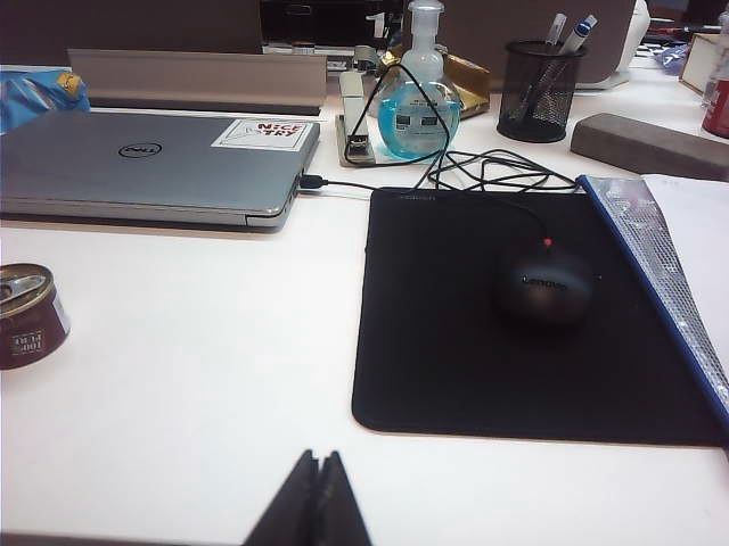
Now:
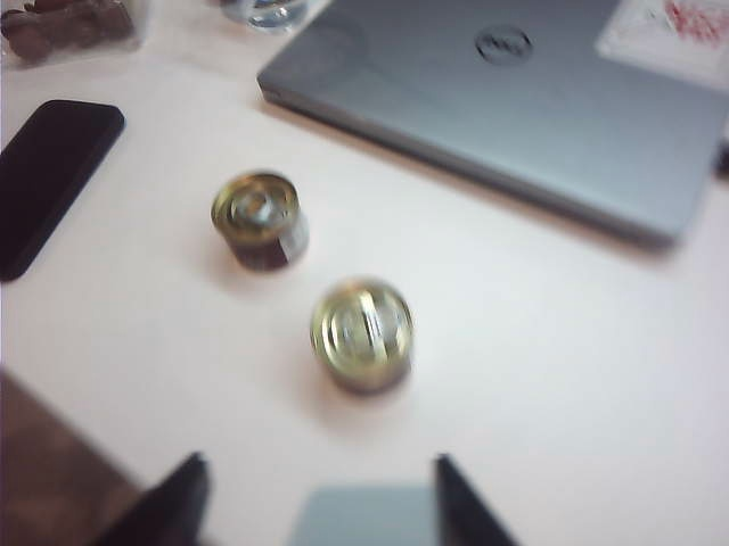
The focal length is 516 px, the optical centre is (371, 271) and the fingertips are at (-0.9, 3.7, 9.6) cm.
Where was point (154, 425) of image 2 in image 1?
out of view
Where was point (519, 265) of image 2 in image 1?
[166, 258]
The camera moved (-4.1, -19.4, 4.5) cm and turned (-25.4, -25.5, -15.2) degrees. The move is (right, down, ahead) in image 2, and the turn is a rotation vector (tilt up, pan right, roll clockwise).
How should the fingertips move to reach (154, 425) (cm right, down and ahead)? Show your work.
Match in image 1: out of view, so can't triangulate
Estimated depth ≈ 29.0 cm
Right of the camera = (x - centre x) · depth / focal length = (154 - 371) · 29.0 / 516 = -12.2 cm
Down from the camera = (y - centre y) · depth / focal length = (425 - 271) · 29.0 / 516 = 8.7 cm
Offset = (right, down, depth) - fingertips = (-12.2, 8.7, 29.0) - (-0.9, 3.7, 9.6) = (-11.3, 5.0, 19.4) cm
Is that point where the fingertips would close? no
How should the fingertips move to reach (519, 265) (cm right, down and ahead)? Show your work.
Match in image 1: (166, 258)
Lens distortion: small
Without the rotation = (166, 258) rotated by (25.4, 25.5, 15.2) degrees = (440, -9)
Disparity in y = -9 - 265 = -274 px
Pixels from centre = -9 - 271 = -280 px
Depth = (focal length · move down - pixels from centre · move ahead) / disparity = (516 · (-19.4) - (-280) · 4.5) / (-274) = (-10010.4 - (-1260)) / (-274) = -8750.4 / (-274) = 31.9 cm
Right of the camera = (x - centre x) · depth / focal length = (519 - 371) · 31.9 / 516 = 9.1 cm
Down from the camera = (y - centre y) · depth / focal length = (265 - 271) · 31.9 / 516 = -0.4 cm
Offset = (right, down, depth) - fingertips = (9.1, -0.4, 31.9) - (-0.9, 3.7, 9.6) = (10.0, -4.1, 22.3) cm
Is that point where the fingertips would close? no
